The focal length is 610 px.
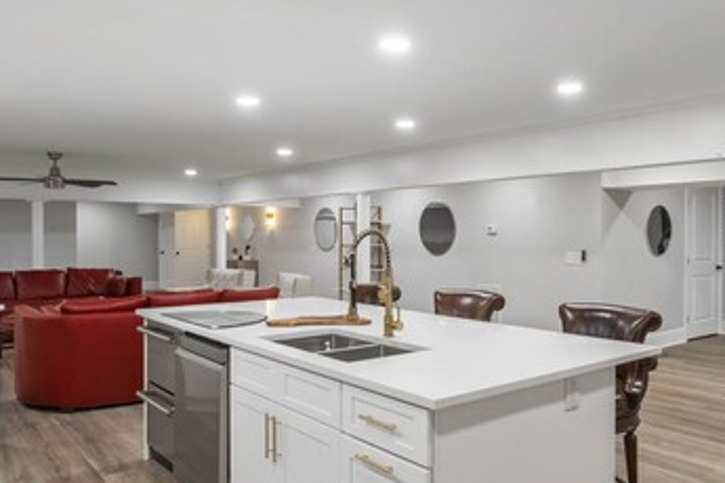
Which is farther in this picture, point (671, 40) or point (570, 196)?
point (570, 196)

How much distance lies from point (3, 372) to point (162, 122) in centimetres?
283

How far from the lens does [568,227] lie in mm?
6290

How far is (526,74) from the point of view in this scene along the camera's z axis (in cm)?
391

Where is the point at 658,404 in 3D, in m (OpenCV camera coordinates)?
(2.33, 1.28, 4.48)

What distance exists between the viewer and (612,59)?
3.53 m

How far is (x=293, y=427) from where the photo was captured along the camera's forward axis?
2283 millimetres

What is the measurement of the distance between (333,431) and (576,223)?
4.86 metres

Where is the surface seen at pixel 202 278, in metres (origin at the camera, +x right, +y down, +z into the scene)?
(-3.50, 0.85, 14.17)

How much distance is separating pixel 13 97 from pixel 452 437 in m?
4.62

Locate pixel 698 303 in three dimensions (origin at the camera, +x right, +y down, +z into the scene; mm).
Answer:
(4338, 800, 7318)

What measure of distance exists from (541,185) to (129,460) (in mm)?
4793

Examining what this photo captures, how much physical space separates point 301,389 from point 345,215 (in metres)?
6.76

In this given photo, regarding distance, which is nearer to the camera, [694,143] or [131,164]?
[694,143]

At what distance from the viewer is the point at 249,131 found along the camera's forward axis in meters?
6.24

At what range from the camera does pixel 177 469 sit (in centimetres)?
322

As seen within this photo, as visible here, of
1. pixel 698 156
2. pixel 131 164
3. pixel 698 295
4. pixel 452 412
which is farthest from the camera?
pixel 131 164

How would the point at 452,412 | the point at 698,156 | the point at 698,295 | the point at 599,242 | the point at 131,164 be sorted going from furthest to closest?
1. the point at 131,164
2. the point at 698,295
3. the point at 599,242
4. the point at 698,156
5. the point at 452,412

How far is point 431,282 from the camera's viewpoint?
7762mm

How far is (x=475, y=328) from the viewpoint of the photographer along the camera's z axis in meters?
2.92

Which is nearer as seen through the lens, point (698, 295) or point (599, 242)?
point (599, 242)

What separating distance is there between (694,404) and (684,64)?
2622 mm

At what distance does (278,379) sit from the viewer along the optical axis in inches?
94.0
